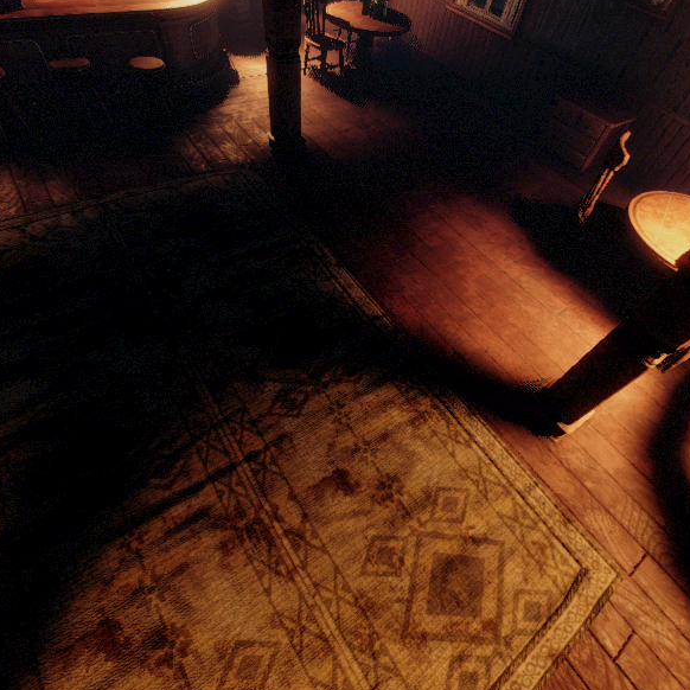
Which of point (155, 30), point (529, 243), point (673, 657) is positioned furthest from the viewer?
point (155, 30)

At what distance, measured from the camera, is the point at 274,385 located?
3.03m

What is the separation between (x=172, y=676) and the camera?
1.98 metres

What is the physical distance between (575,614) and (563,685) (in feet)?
1.26

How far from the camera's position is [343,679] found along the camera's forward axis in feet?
6.65

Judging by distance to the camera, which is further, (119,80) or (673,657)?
(119,80)

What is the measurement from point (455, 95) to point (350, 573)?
759cm

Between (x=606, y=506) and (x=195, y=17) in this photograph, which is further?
(x=195, y=17)

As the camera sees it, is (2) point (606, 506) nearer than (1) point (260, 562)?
No

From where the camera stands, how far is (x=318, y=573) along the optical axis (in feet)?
7.58

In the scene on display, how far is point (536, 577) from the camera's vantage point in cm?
241

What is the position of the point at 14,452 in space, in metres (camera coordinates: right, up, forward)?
(-2.21, -0.72, 2.57)

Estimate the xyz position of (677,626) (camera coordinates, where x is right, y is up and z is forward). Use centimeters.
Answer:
(212, -180, 234)

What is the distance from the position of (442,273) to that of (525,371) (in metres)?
1.34

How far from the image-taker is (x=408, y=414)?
3.00 m

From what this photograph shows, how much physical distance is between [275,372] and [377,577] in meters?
1.64

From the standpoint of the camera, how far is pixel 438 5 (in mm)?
7170

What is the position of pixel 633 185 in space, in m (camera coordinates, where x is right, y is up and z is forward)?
(4.25, 2.34, 5.56)

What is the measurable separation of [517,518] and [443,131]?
5651mm

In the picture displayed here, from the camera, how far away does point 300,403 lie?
2965 millimetres

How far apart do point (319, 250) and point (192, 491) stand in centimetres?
259

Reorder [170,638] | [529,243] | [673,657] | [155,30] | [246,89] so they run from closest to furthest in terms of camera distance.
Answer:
1. [170,638]
2. [673,657]
3. [529,243]
4. [155,30]
5. [246,89]

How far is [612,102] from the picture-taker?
5.53 meters
